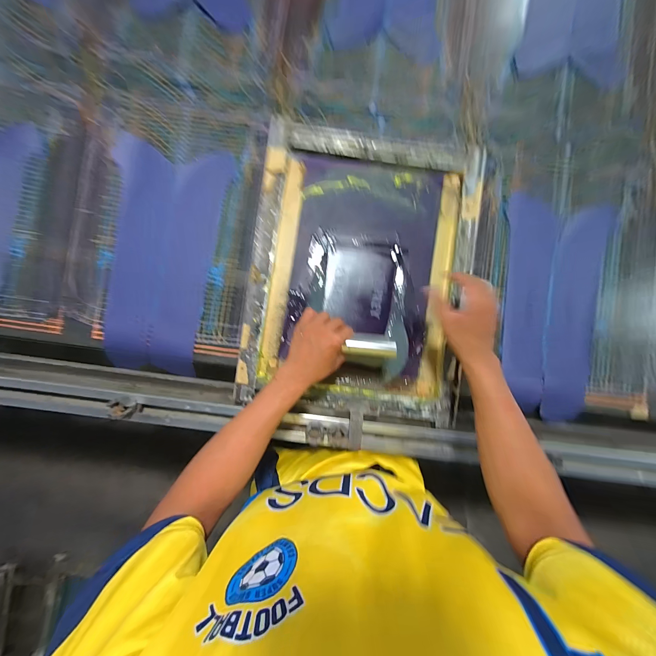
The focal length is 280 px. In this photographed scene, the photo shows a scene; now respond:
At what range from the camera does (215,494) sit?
1.099ft

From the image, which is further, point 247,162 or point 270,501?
point 247,162

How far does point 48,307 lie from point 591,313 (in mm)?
1088

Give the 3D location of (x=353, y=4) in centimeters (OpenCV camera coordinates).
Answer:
(5.2, -67.0, 57.4)

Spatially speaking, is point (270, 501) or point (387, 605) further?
point (270, 501)

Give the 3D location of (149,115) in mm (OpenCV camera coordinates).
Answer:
(-363, -433, 563)

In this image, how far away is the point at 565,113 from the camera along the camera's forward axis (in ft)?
1.87

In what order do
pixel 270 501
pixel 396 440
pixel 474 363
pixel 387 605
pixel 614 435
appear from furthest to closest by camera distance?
pixel 614 435, pixel 396 440, pixel 474 363, pixel 270 501, pixel 387 605

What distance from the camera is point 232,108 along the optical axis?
568mm

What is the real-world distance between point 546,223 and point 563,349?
0.26 m

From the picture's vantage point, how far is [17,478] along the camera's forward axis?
4.252 ft

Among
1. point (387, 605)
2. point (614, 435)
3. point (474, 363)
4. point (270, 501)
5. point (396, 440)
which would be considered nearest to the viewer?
point (387, 605)

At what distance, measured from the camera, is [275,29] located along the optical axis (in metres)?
0.58

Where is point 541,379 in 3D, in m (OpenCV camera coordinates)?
(0.431, 0.104, 0.559)

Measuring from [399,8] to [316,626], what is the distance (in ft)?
3.11

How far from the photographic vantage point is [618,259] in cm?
56.1

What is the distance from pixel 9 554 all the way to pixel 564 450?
2.21m

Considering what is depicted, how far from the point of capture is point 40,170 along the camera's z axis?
561 mm

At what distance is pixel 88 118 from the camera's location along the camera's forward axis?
55.9cm

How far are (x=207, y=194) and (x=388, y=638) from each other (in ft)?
2.20

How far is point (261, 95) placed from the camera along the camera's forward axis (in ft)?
1.85

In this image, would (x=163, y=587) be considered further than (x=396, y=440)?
No

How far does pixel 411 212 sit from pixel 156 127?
54.6 cm
